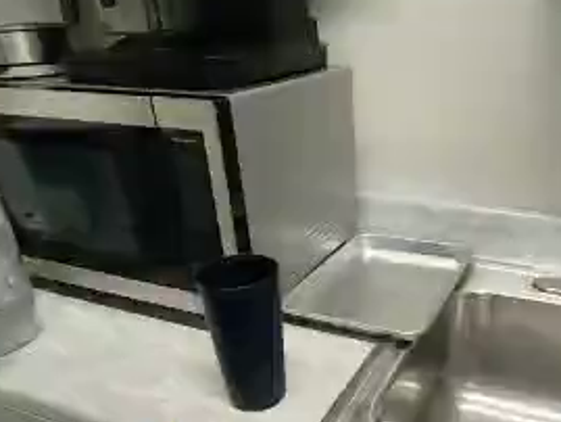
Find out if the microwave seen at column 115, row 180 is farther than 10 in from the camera Yes.
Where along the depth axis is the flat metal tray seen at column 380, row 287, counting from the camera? 0.82 m.
